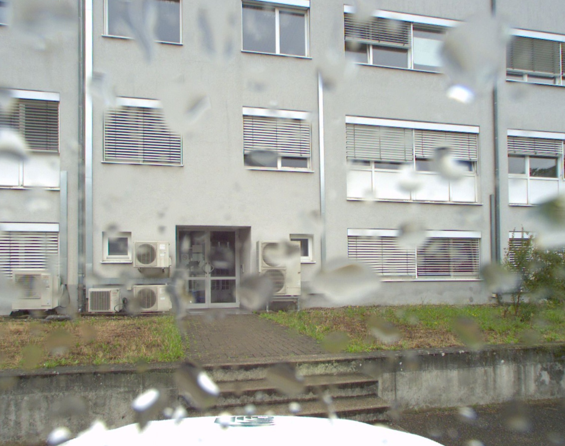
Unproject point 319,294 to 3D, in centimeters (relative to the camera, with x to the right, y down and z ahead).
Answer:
(94, 189, 975)

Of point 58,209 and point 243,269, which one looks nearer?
point 58,209

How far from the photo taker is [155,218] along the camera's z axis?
346 inches

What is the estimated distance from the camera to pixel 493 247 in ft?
37.8

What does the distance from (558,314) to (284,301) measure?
5486mm

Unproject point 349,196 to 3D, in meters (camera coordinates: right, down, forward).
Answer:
(1.77, -0.66, 10.60)

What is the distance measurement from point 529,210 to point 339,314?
7.72 m

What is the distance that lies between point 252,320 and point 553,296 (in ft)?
17.5

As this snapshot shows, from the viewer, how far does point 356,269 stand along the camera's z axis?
10219mm

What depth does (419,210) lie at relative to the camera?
36.2 ft

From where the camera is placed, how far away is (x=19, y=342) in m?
4.21

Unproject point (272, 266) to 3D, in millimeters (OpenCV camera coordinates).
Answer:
(-267, 1061, 8844)

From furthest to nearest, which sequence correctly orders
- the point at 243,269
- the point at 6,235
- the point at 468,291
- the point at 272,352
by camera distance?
the point at 468,291, the point at 243,269, the point at 6,235, the point at 272,352

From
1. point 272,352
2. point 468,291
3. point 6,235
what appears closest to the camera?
point 272,352

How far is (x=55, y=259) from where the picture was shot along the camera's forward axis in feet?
28.8

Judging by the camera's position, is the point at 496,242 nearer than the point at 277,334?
No

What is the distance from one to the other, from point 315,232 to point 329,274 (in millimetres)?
1182

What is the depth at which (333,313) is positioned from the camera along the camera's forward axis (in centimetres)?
826

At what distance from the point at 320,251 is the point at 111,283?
17.7ft

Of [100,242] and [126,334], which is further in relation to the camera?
[100,242]

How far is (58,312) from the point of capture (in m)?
7.70

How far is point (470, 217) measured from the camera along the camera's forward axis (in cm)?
1151

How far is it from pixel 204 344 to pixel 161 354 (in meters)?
0.81
